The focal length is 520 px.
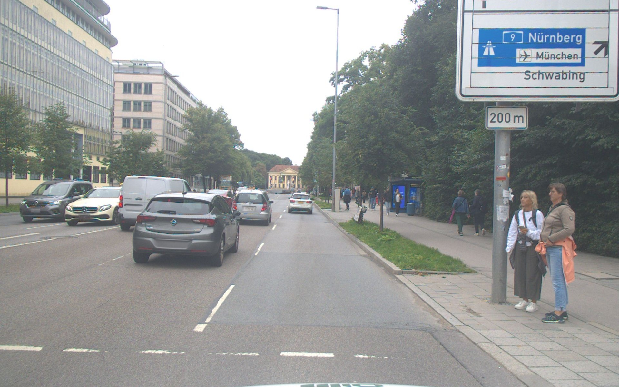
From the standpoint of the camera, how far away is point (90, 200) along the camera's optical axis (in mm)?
20265

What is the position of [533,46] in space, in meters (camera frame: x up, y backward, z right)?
(1.97, -7.51, 3.16)

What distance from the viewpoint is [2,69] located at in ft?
144

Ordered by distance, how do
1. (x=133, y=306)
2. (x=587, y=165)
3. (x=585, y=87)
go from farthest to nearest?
(x=587, y=165) → (x=585, y=87) → (x=133, y=306)

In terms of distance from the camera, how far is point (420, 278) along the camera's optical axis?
9.74 metres

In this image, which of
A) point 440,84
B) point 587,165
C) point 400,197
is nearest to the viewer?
point 587,165

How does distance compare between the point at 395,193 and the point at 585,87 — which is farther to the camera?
the point at 395,193

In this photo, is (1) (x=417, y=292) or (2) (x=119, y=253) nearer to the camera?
(1) (x=417, y=292)

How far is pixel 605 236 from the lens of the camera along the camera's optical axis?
13720 mm

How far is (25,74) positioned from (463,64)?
162 ft

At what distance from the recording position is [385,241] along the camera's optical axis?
53.5 feet

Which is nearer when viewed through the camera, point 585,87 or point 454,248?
point 585,87

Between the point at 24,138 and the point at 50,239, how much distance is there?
65.4 ft

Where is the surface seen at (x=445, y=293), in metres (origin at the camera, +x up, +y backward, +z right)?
(-1.56, -8.25, 2.07)

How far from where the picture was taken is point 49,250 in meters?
11.9

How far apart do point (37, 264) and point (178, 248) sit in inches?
109

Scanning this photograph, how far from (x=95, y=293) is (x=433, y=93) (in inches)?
972

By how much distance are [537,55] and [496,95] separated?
2.60ft

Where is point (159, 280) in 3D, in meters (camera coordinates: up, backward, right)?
(-1.45, -8.81, -2.62)

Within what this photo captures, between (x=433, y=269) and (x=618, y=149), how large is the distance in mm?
6824

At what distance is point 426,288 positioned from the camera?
886 cm

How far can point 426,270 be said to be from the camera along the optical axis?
10504 millimetres

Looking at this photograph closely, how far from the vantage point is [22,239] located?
1438cm
